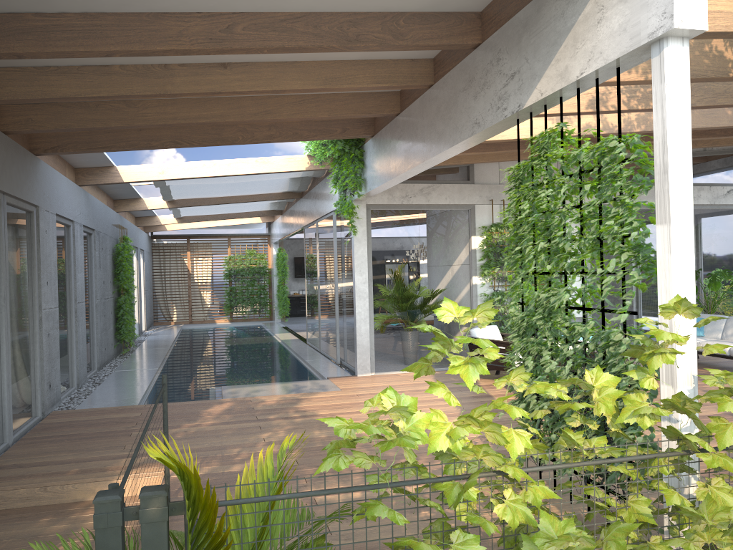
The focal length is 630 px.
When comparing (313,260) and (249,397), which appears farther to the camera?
(313,260)

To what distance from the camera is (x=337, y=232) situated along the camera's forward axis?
1147 centimetres

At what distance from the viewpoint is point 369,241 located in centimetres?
984

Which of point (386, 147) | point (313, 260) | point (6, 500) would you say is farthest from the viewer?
point (313, 260)

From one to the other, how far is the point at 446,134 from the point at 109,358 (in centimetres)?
899

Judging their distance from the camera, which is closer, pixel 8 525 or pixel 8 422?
pixel 8 525

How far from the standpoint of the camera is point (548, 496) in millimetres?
2325

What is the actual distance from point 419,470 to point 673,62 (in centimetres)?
234

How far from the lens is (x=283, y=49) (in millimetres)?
4809

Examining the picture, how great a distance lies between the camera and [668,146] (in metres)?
3.13

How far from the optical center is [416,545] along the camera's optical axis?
200 cm

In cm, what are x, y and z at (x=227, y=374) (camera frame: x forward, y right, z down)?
(1093, -240, 171)

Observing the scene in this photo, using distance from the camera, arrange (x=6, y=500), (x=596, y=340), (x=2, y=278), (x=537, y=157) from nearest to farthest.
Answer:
1. (x=596, y=340)
2. (x=537, y=157)
3. (x=6, y=500)
4. (x=2, y=278)

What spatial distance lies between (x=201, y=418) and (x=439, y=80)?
4438mm

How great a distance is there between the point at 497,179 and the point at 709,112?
3134 mm

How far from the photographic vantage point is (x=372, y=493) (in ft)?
15.0

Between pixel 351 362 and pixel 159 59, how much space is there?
6.27m

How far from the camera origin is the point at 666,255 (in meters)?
3.18

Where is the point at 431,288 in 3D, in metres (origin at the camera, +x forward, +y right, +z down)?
(10.12, 1.03, 0.22)

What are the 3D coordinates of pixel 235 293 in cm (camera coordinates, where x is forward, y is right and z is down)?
(2244, -464, 65)

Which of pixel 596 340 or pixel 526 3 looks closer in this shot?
pixel 596 340

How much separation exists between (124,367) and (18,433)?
5.04 metres

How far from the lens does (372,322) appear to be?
388 inches
